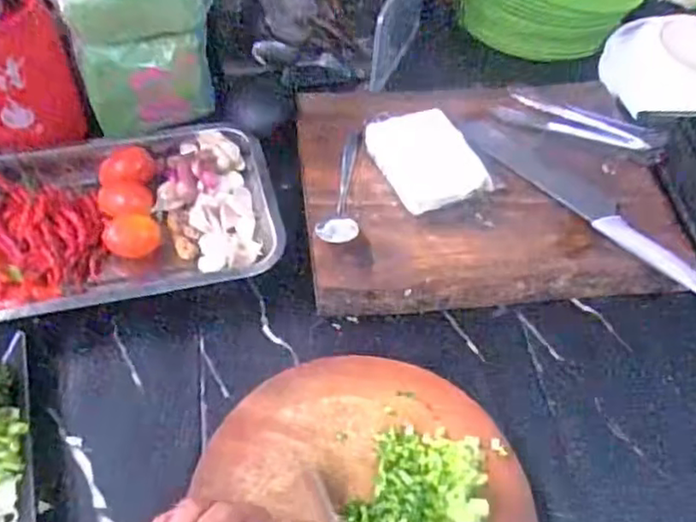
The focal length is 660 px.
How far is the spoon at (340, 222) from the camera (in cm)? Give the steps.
Opposite edges: (360, 132), (321, 240)
Physical size parallel to the image plane ≈ 11.6 cm
Size in pixels = √((360 - 321)² + (240 - 132)²) = 115 px
Distance = focal length × physical size / size in pixels = 660 × 11.6 / 115 = 66.6 cm
